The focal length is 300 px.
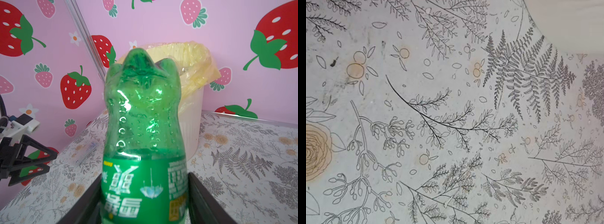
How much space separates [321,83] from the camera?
224mm

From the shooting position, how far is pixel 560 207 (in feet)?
1.294

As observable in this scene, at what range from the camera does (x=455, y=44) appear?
28.1 centimetres

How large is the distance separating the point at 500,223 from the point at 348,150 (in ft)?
0.609

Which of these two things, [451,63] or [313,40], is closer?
[313,40]

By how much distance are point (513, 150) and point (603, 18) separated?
0.523 ft

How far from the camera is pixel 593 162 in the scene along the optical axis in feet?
1.416

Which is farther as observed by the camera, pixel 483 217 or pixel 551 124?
pixel 551 124

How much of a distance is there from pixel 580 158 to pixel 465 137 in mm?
202

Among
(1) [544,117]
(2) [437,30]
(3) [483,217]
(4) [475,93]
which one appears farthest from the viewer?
(1) [544,117]

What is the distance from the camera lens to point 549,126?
0.368m

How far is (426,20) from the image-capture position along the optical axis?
0.262 metres

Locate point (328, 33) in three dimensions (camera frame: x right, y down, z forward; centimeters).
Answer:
(-9.1, -5.4, 22.2)

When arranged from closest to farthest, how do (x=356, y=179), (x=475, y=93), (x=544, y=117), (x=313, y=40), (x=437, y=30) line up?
(x=313, y=40)
(x=356, y=179)
(x=437, y=30)
(x=475, y=93)
(x=544, y=117)

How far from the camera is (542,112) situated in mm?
358

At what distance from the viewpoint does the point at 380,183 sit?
25.7cm

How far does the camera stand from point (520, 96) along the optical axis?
0.335m

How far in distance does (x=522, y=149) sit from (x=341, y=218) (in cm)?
19.6

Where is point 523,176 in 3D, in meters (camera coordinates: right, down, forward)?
(0.081, 0.070, 0.351)

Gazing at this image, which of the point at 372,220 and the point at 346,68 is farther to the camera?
the point at 372,220

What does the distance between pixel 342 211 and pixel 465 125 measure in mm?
125

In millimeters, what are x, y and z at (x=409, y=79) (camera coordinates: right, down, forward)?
(-38, -26, 260)
